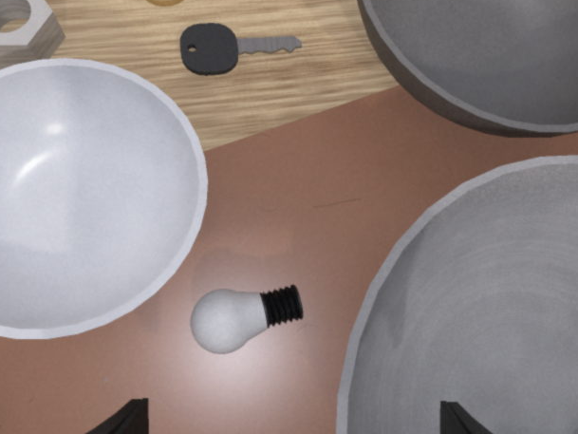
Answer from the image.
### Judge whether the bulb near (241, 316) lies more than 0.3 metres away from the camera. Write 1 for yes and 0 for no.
0

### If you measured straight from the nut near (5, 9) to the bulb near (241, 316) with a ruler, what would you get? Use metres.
0.168 metres

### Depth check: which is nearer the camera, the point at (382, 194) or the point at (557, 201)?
the point at (557, 201)

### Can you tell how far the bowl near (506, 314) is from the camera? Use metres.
0.196 metres

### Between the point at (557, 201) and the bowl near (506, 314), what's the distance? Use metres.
0.052 metres

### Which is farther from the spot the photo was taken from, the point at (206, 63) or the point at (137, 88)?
the point at (206, 63)

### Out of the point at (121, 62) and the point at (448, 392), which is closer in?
the point at (448, 392)

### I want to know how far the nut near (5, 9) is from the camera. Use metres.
0.205 metres

